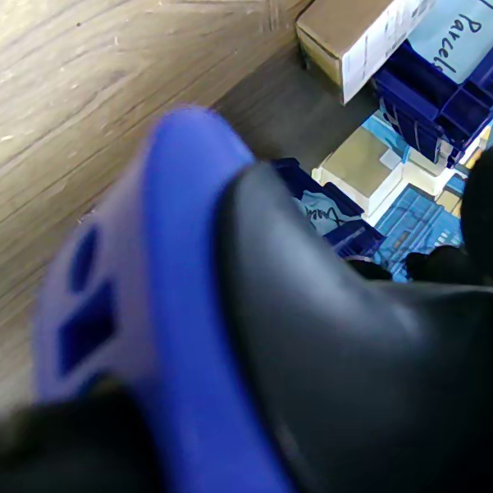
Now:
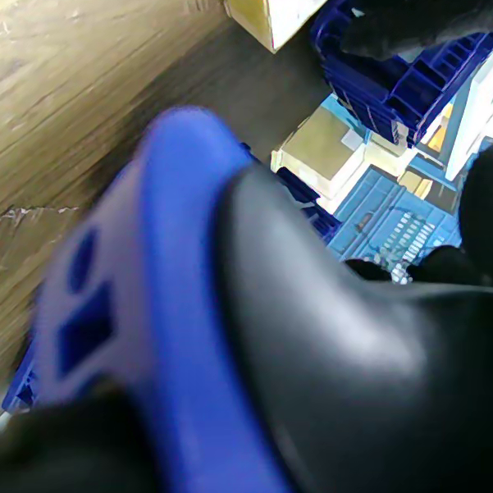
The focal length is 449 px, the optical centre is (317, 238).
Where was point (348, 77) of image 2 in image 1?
[400, 93]
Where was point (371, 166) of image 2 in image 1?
[409, 185]
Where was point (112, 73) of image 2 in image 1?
[192, 85]
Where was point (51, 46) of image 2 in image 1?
[147, 58]
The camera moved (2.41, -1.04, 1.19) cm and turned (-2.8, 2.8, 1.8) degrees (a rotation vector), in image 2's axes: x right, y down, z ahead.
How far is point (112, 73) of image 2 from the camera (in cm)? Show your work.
Same point in image 1: (192, 85)
Lens distortion: small
Corrected for the turn = (192, 85) rotated by (2.8, -2.8, -1.8) degrees = (160, 62)
Parallax in x = 160 - 112 = 48 px
Pixels from centre = 160 - 317 = -157 px
Depth = (focal length * move right - pixels from centre * move ahead) / parallax = (449 * 2.41 - (-157) * 1.19) / 48 = (1082.09 - (-186.83)) / 48 = 1268.92 / 48 = 26.4 cm
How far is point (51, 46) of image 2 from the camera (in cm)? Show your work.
Same point in image 1: (147, 58)
Lens distortion: small
Corrected for the turn = (147, 58) rotated by (2.8, -2.8, -1.8) degrees = (111, 34)
Parallax in x = 111 - 51 = 60 px
Pixels from centre = 111 - 317 = -206 px
Depth = (focal length * move right - pixels from centre * move ahead) / parallax = (449 * 2.41 - (-206) * 1.19) / 60 = (1082.09 - (-245.14)) / 60 = 1327.23 / 60 = 22.1 cm
